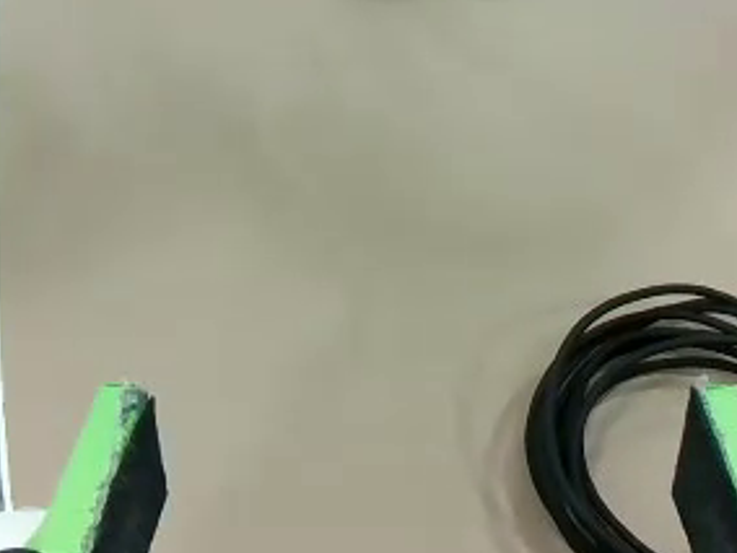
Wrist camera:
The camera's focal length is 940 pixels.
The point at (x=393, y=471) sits 35.8 centimeters from the camera.
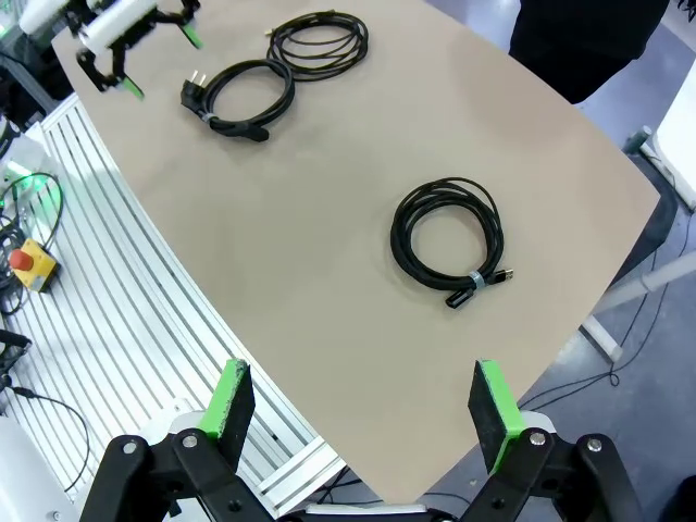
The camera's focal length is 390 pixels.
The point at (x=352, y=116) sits 52.0 centimeters from the camera.
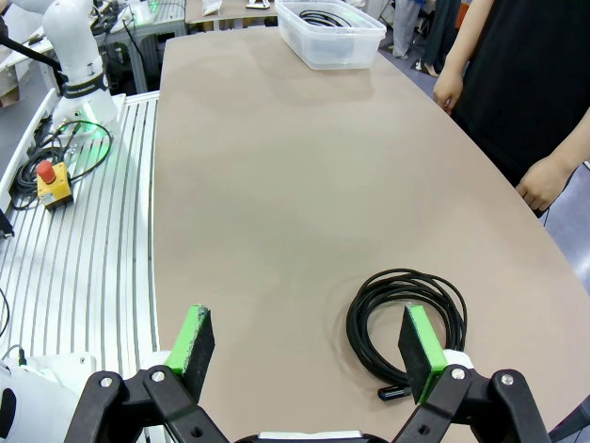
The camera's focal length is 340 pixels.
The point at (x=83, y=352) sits 44.2 centimeters from the camera.
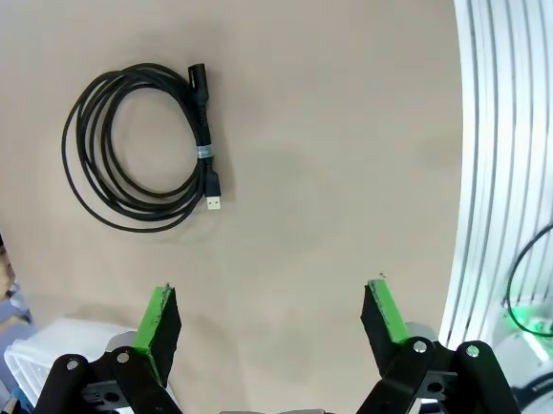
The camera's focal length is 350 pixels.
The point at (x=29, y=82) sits 31.5 centimeters from the camera.
